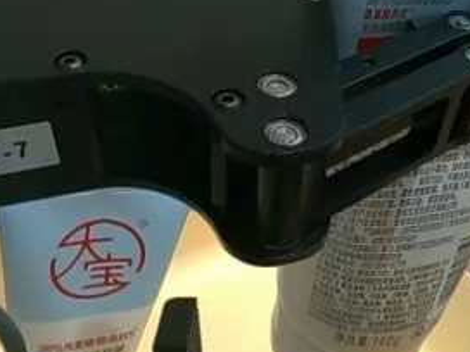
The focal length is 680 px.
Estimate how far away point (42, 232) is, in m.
0.251
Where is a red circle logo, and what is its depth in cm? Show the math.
Pixel: (95, 263)
Edges: (52, 259), (144, 259)
Span in the image = 144 − 52 = 92 px
Real span ≈ 3.6 cm
Depth = focal length × real span ÷ span in the image = 680 × 3.6 ÷ 92 = 26.6 cm
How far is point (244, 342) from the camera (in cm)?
43.4
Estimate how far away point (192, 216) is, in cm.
44.2
